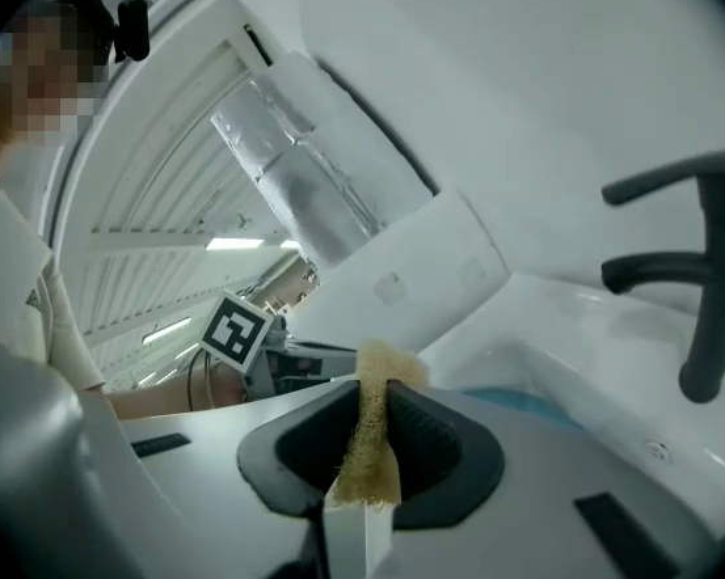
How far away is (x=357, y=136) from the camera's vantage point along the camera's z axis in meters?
0.428

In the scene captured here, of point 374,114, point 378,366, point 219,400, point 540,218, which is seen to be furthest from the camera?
point 374,114

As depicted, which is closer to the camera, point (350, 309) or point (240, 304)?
point (240, 304)

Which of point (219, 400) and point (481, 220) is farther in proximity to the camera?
point (481, 220)

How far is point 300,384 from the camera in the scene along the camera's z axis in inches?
8.13

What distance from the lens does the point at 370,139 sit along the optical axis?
428 millimetres

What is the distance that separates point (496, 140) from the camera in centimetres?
20.3

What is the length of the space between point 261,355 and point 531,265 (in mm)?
447

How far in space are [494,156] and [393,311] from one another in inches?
13.42

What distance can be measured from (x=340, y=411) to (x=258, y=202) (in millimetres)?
3118

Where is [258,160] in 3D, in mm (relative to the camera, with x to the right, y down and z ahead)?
(-283, -345, 446)

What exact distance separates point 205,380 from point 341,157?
518 mm

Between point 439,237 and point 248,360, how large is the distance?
1.278ft

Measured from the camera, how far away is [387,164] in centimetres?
44.1

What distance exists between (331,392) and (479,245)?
424 millimetres

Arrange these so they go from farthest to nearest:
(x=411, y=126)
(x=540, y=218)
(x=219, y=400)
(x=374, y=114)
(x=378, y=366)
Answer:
1. (x=374, y=114)
2. (x=411, y=126)
3. (x=540, y=218)
4. (x=219, y=400)
5. (x=378, y=366)

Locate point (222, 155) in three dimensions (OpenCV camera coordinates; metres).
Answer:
(-1.314, -1.228, 1.411)

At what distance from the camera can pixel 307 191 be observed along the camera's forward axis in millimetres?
461

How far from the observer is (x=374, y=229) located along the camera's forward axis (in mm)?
478

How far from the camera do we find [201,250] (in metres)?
2.341

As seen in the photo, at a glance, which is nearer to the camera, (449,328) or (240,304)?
(240,304)

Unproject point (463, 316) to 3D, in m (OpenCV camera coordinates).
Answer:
(0.228, 0.062, 0.416)

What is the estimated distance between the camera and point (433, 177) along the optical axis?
42.6cm
